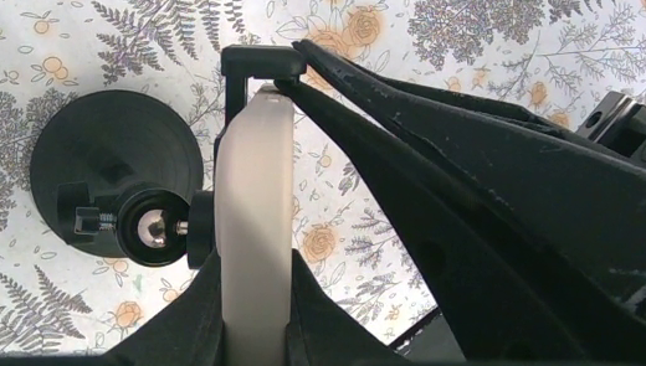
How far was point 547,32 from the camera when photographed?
50.6 centimetres

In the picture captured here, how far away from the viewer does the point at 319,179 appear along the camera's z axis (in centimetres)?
42.0

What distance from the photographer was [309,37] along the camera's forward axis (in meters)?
0.404

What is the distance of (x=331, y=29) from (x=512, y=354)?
34.0cm

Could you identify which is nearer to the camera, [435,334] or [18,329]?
[18,329]

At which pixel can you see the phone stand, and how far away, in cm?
(116, 164), 33.7 cm

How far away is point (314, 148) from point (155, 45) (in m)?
0.140

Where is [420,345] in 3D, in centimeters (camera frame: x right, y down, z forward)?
(8.4, 14.3, 47.7)

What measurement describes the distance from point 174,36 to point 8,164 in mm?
139

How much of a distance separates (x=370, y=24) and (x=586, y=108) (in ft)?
0.808

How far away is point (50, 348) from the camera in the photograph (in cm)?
34.3

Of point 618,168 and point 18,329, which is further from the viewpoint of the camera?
point 18,329

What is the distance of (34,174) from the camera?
1.062 ft

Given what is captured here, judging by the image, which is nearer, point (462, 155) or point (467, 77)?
point (462, 155)

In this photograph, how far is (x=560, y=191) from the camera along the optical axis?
11.0cm

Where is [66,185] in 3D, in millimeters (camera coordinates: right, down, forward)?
(-163, 1, 323)

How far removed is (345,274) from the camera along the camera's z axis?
439mm

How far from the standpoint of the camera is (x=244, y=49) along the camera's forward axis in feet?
0.492
